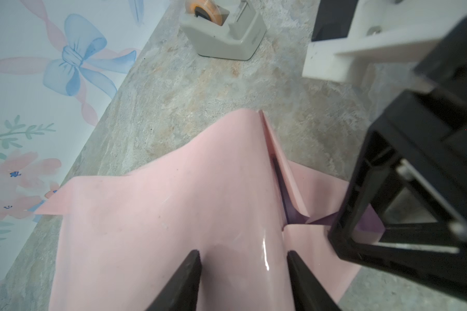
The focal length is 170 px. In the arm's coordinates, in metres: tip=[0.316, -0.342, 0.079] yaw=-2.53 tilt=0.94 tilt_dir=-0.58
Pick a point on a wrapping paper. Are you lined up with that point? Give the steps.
Wrapping paper: at (201, 200)
Spot straight below the gripper: (277, 248)
Gap right in the image ≈ -0.028 m
Gap up in the image ≈ 0.030 m
Image right, in the arm's axes = (cos(yaw), sin(yaw)) = (cos(-2.53), sin(-2.53)) = (-0.819, -0.574)
Image up, in the arm's axes = (-sin(yaw), cos(yaw)) = (0.574, -0.819)
Move = gap right * image right + gap up * image up = -0.028 * (-0.819, -0.574) + 0.030 * (0.574, -0.819) = (0.040, -0.008) m
New position = tip + move = (0.316, -0.342) + (0.040, -0.008) = (0.356, -0.350) m
Length of the move = sqrt(0.040^2 + (-0.008)^2) = 0.041 m
Lined up (within 0.02 m)? 0.041 >= 0.02, so no
